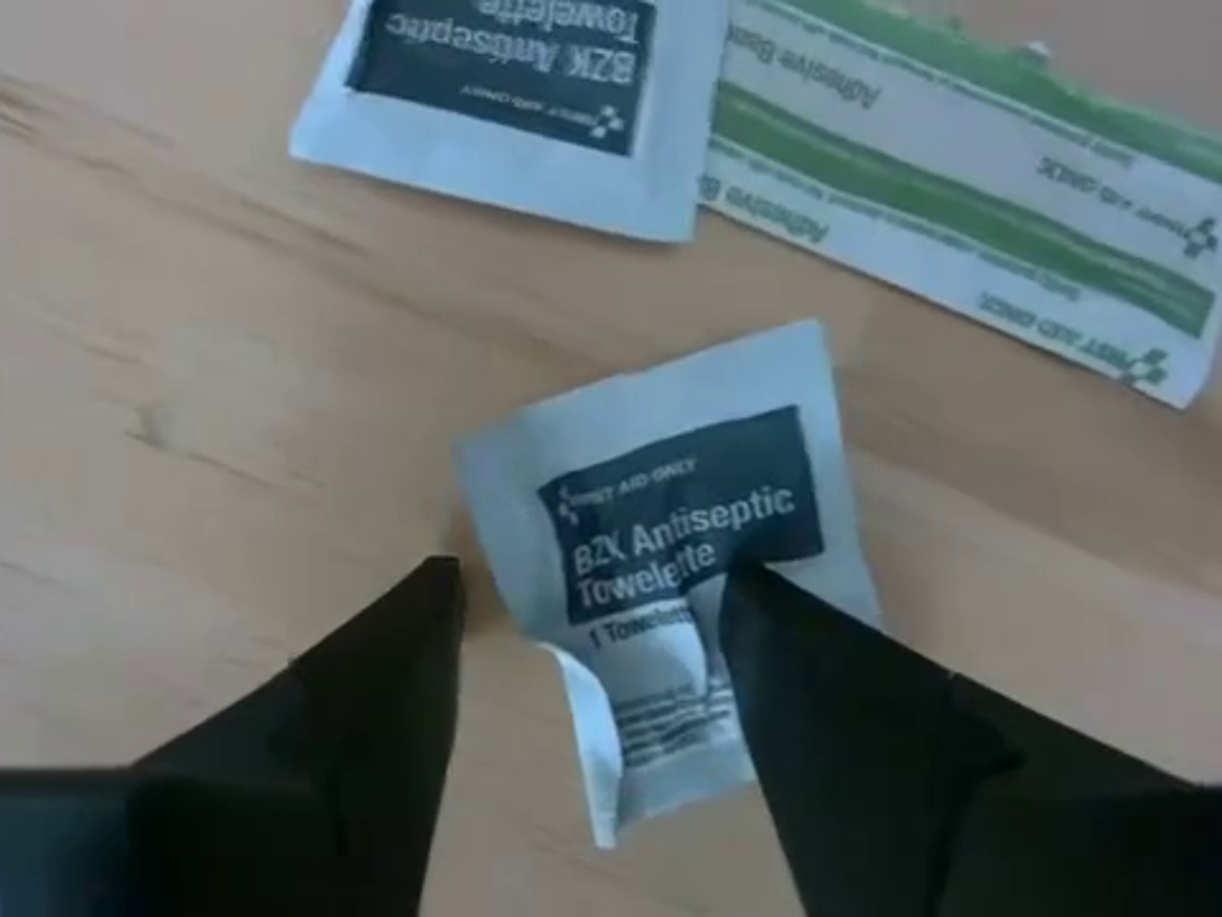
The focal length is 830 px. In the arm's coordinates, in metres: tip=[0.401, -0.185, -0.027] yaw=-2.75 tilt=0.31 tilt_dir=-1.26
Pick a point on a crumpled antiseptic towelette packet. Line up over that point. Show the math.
Crumpled antiseptic towelette packet: pixel (681, 551)
Spot straight below the gripper: (612, 608)
Error right in the picture ≈ 0.010 m
Error up in the picture ≈ 0.008 m
Picture right, in the arm's axes = (cos(yaw), sin(yaw)) = (cos(-2.75), sin(-2.75)) = (-0.924, -0.382)
Picture up, in the arm's axes = (-sin(yaw), cos(yaw)) = (0.382, -0.924)
Move = error right × picture right + error up × picture up = 0.010 × (-0.924, -0.382) + 0.008 × (0.382, -0.924) = (-0.006, -0.011) m
New position = tip + move = (0.401, -0.185) + (-0.006, -0.011) = (0.395, -0.196) m
Length of the move = √((-0.006)² + (-0.011)²) = 0.013 m
Lined up before the move (within 0.02 m)? 0.013 < 0.02, so yes
